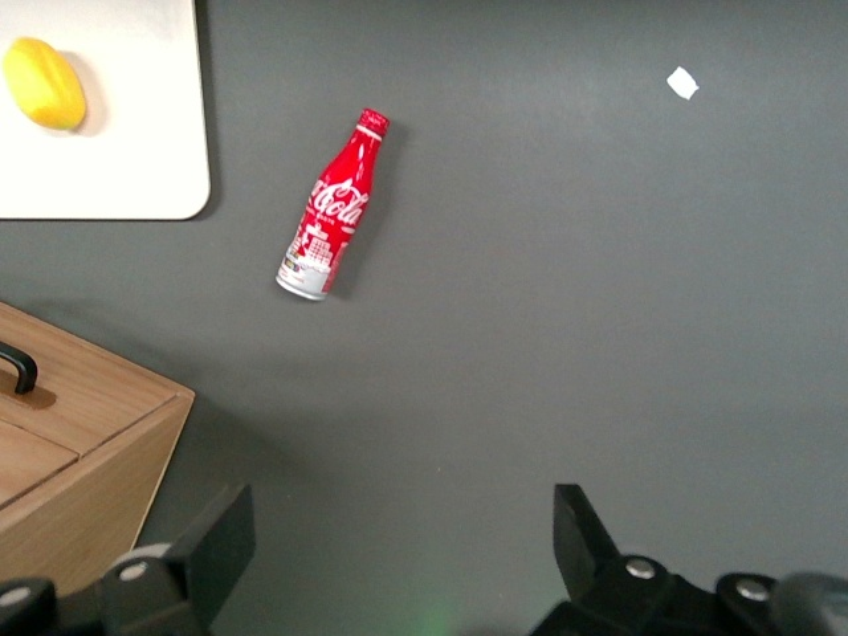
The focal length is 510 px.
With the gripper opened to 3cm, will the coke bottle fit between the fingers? No.
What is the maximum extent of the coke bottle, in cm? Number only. 18.7
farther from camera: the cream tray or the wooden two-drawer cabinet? cream tray
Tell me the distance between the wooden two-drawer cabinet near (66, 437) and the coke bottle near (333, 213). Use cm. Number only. 29.1
